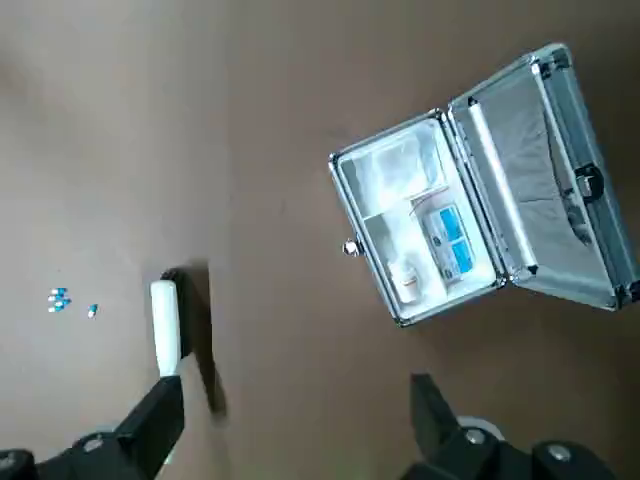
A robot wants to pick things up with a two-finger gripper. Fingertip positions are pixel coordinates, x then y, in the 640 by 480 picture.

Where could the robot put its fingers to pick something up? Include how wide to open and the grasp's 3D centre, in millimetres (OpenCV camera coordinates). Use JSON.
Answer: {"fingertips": [[148, 330], [194, 310]], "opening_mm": 85, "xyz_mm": [-243, 128, 625]}

